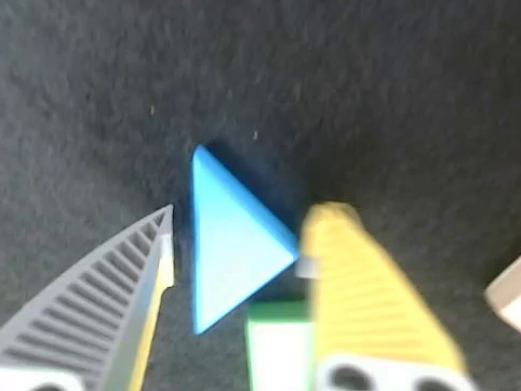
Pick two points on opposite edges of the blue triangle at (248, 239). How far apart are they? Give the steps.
Actual span ~ 2.2 cm
Edges: (192, 239), (296, 239)
Apparent span = 296 - 192 = 104 px
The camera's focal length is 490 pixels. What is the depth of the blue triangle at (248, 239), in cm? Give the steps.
Depth = focal length * actual span / apparent span = 490 * 2.2 / 104 = 10.4 cm
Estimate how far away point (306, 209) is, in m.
0.101
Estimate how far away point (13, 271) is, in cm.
11.4
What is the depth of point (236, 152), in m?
0.098
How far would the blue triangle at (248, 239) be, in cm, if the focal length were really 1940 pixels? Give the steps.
Depth = focal length * actual span / apparent span = 1940 * 2.2 / 104 = 41.0 cm
